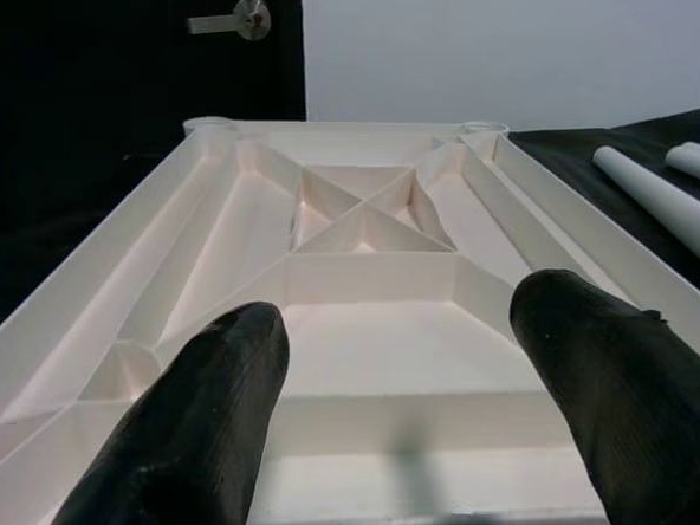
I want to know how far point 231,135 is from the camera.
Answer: 44.1 centimeters
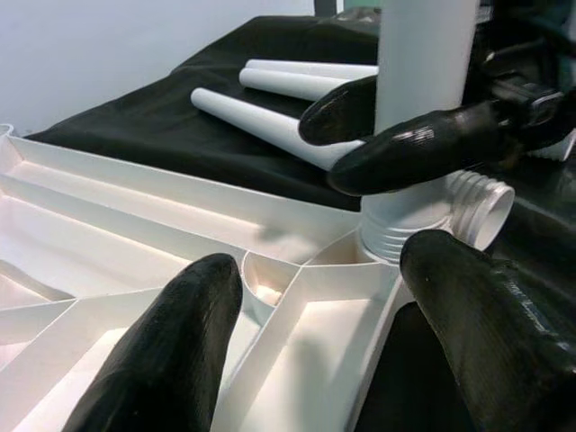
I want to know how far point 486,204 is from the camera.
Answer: 17.2 centimeters
